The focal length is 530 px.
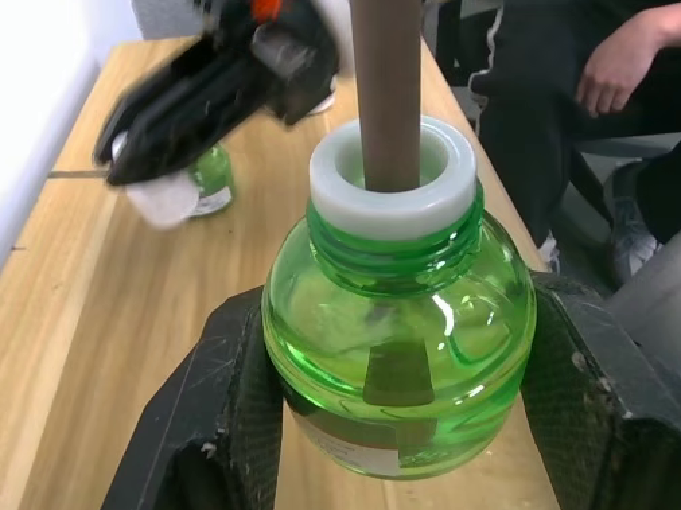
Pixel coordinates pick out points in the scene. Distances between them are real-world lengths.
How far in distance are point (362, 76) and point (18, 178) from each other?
0.346 m

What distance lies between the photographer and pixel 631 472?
0.061 meters

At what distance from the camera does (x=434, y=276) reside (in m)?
0.068

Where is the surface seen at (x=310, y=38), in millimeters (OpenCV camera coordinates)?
(-11, -76, 187)

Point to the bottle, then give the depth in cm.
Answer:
(396, 343), 6.9 cm

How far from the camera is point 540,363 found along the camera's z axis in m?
0.079

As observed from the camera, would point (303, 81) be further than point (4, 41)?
No

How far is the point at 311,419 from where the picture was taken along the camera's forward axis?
77 mm

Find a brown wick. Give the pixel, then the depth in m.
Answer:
(382, 59), 0.058 m

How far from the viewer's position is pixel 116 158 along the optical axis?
200mm

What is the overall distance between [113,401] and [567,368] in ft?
0.670

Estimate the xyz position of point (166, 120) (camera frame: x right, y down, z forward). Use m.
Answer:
(-0.062, -0.048, 0.192)

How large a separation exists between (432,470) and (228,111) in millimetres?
153

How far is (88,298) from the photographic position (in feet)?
0.889

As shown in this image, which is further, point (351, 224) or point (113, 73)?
point (113, 73)

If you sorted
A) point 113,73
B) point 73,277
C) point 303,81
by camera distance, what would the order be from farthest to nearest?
1. point 113,73
2. point 73,277
3. point 303,81

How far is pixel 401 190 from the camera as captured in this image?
68 millimetres

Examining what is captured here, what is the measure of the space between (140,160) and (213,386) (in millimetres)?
150

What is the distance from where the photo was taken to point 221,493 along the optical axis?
6.3 centimetres
